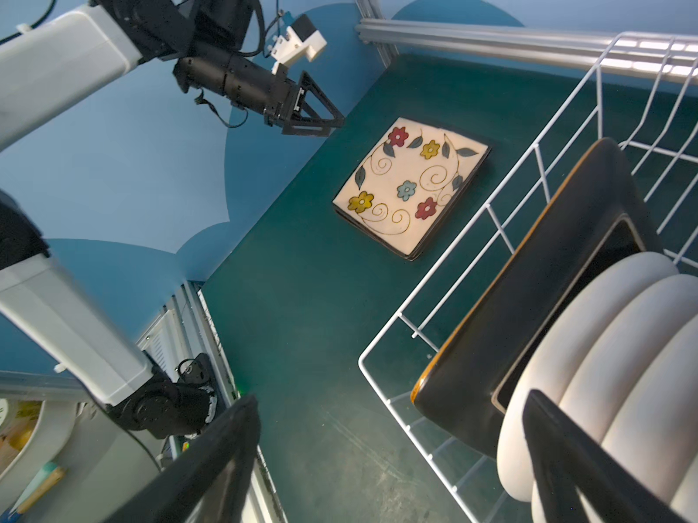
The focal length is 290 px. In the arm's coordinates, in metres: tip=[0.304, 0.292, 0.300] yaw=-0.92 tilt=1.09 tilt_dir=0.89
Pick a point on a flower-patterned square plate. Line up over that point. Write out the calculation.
Flower-patterned square plate: pixel (401, 191)
Spot straight below the gripper: (454, 419)
Gap right in the image ≈ -0.082 m
Gap up in the image ≈ 0.324 m
Image right, in the arm's axes = (cos(yaw), sin(yaw)) = (cos(-0.92), sin(-0.92)) = (0.606, -0.796)
Image up, in the arm's axes = (-sin(yaw), cos(yaw)) = (0.796, 0.606)
Move = gap right × image right + gap up × image up = -0.082 × (0.606, -0.796) + 0.324 × (0.796, 0.606) = (0.208, 0.262) m
Goal = tip + move = (0.304, 0.292) + (0.208, 0.262) = (0.512, 0.554) m
Length of the move = √(0.208² + 0.262²) = 0.335 m
Lined up already (within 0.02 m)? 0.335 ≥ 0.02, so no
